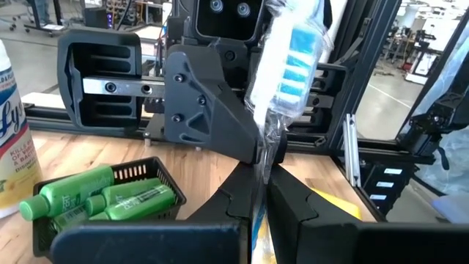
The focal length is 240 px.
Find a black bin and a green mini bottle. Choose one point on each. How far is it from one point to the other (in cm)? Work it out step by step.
Black bin: at (147, 168), depth ≈ 36.8 cm
Green mini bottle: at (62, 195), depth ≈ 26.1 cm
Difference across the image ≈ 5.7 cm
Depth difference = 36.8 − 26.1 = 10.7 cm
Distance = √(difference across the image² + depth difference²) = √(5.7² + 10.7²) = 12.1 cm
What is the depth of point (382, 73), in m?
4.74
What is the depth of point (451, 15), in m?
3.88
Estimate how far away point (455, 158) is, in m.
1.71
